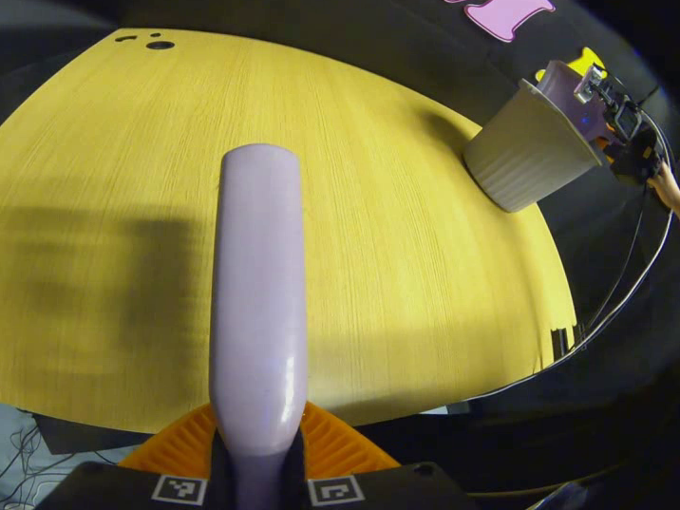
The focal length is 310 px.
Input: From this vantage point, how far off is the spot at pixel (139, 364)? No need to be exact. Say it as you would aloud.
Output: sixteen centimetres
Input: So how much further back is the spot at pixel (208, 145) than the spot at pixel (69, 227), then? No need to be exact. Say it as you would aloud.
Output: eleven centimetres
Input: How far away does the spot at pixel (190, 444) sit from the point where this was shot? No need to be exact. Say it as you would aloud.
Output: eight centimetres
